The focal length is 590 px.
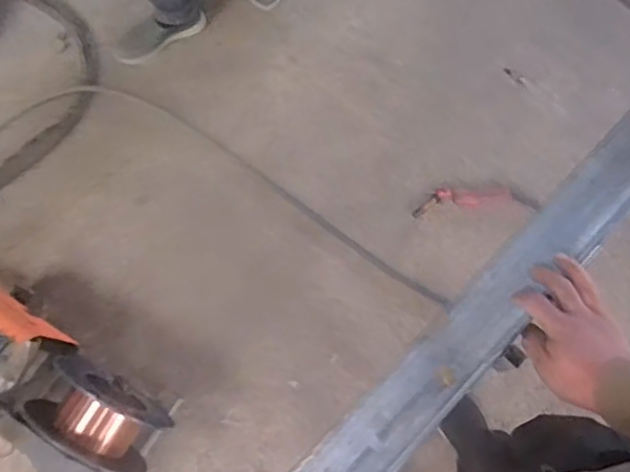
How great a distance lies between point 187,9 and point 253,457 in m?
1.21

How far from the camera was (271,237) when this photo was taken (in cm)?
150.5

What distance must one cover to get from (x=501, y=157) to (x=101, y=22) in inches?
51.38

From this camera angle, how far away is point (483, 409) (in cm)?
140.9

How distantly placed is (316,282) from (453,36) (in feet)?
2.71

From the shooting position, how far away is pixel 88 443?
1.07m

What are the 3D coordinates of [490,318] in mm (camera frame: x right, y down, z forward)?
(201, 94, 674)

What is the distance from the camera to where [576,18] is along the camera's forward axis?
1.61m

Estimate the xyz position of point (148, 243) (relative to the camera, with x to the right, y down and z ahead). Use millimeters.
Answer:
(-429, 20, 1520)

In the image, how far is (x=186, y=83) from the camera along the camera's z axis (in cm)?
168.9

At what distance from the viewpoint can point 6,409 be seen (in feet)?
3.71

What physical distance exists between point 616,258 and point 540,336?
3.326 feet

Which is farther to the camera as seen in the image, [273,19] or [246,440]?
[273,19]

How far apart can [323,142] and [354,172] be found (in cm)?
11.9

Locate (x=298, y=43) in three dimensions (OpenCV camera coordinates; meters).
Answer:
(-0.048, -0.568, 1.739)

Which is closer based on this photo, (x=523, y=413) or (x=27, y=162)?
(x=523, y=413)

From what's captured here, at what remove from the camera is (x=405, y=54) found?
1.72m

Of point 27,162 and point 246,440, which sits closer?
point 246,440

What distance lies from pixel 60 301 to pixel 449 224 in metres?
1.02

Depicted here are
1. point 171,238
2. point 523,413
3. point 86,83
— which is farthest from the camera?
point 86,83

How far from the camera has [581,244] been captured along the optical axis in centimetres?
70.6

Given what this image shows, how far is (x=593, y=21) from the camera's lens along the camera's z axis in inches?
62.78

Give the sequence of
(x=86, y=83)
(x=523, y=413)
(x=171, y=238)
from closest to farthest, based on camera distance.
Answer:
(x=523, y=413) → (x=171, y=238) → (x=86, y=83)
